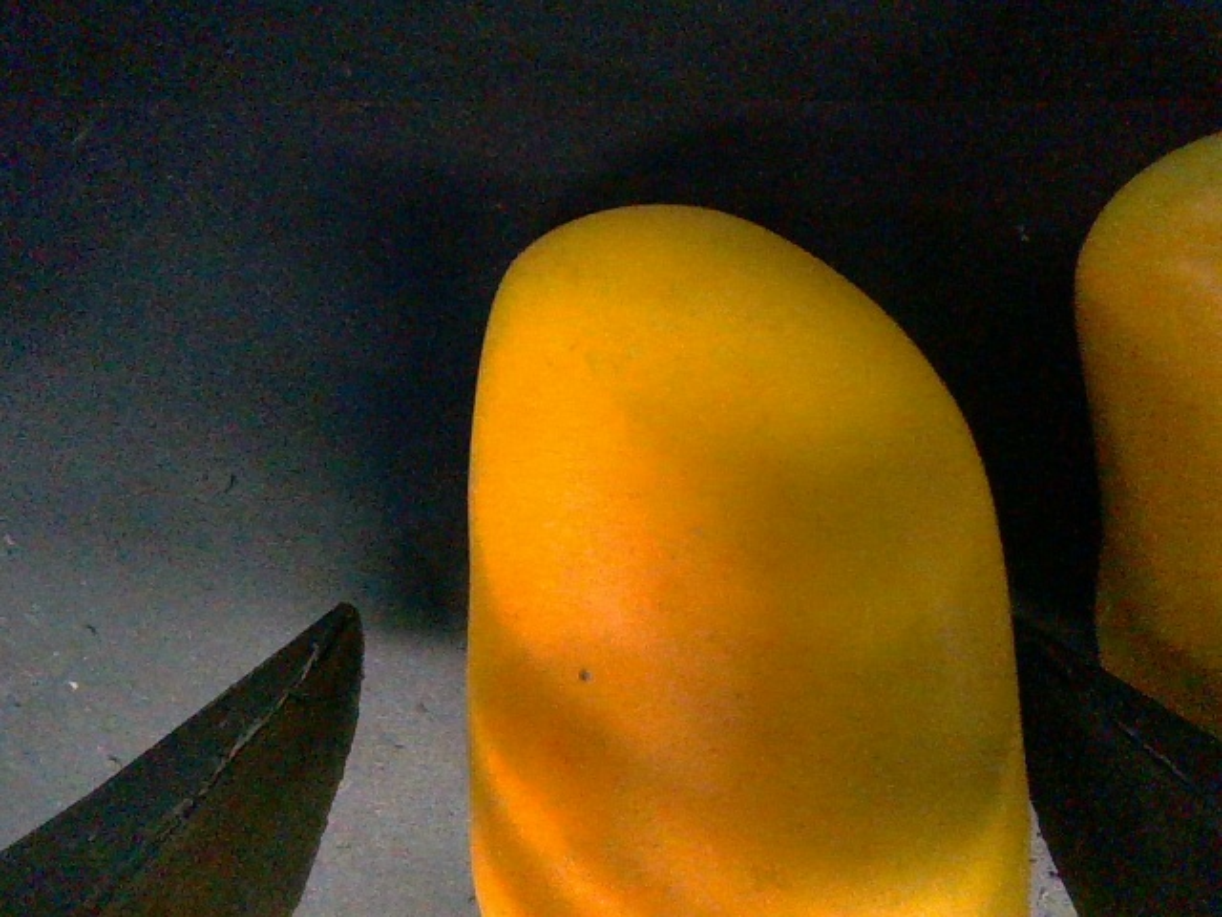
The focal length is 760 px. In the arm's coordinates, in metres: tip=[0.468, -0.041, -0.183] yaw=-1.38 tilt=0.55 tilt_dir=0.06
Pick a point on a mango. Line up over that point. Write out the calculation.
Mango: at (737, 478)
Spot straight below the gripper: (671, 638)
Gap right in the picture ≈ 0.001 m
Gap up in the picture ≈ 0.020 m
Picture right, in the arm's axes = (cos(yaw), sin(yaw)) = (cos(-1.38), sin(-1.38)) = (0.190, -0.982)
Picture up, in the arm's axes = (-sin(yaw), cos(yaw)) = (0.982, 0.190)
Move = gap right * picture right + gap up * picture up = 0.001 * (0.190, -0.982) + 0.020 * (0.982, 0.190) = (0.020, 0.003) m
Target = tip + move = (0.468, -0.041) + (0.020, 0.003) = (0.488, -0.038) m
Length of the move = sqrt(0.020^2 + 0.003^2) = 0.02022 m
Already lined up (within 0.02 m)? 0.02022 >= 0.02, so no
